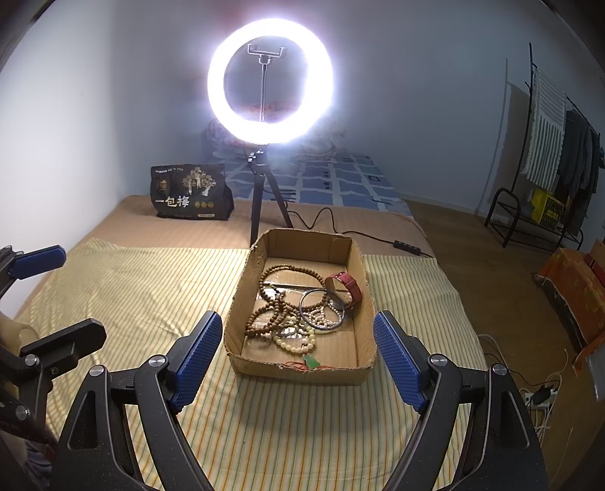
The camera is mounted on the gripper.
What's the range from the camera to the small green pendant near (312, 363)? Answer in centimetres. ~26.5 cm
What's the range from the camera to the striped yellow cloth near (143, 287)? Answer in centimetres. ~35.8 cm
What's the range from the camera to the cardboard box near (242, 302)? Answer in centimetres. ~30.5 cm
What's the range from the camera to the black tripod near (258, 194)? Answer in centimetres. ~46.8 cm
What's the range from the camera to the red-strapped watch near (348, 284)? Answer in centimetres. ~31.9 cm
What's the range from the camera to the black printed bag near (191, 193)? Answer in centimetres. ~54.4 cm
